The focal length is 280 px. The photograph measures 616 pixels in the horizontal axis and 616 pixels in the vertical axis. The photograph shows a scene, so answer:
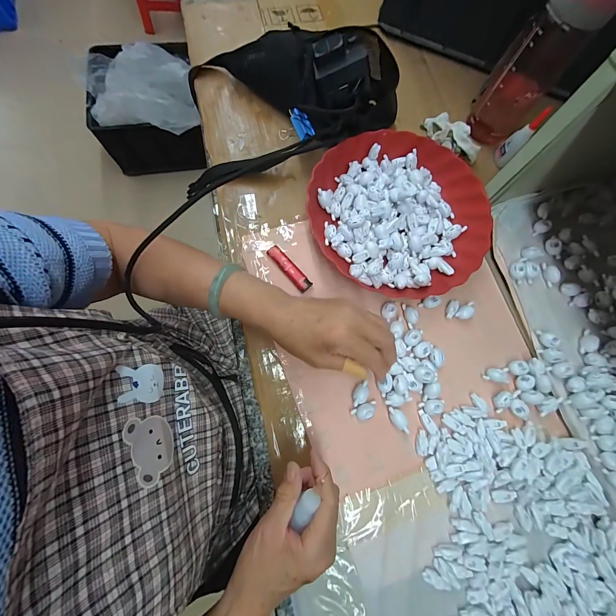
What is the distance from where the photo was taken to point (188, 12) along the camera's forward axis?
0.52m

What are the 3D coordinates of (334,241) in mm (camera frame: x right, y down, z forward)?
(36, -90, 378)

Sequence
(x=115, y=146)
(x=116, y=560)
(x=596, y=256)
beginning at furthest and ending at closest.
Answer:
(x=115, y=146) → (x=596, y=256) → (x=116, y=560)

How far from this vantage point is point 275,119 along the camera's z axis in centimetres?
45.3

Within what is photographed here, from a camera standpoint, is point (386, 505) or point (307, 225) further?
point (307, 225)

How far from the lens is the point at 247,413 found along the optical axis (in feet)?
1.13

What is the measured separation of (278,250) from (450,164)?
283 mm

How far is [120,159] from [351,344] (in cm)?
145.9

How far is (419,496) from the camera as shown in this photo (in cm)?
32.6

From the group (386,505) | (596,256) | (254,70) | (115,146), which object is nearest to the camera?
(386,505)

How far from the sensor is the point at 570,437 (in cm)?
35.1

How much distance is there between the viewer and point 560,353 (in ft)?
1.16

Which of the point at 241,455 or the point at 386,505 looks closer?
the point at 386,505

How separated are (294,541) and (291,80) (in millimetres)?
569

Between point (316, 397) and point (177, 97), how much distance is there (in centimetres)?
128.2

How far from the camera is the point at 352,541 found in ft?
1.01

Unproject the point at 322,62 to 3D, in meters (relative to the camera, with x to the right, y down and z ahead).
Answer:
(0.019, -0.338, 0.388)

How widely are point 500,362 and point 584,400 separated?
92 mm

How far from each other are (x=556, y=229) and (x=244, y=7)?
0.66 meters

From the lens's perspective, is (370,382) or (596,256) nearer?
(370,382)

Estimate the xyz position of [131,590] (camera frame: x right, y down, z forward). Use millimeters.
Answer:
(-115, 184, 183)

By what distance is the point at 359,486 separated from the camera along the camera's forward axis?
1.052 feet

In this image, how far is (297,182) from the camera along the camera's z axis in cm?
42.6
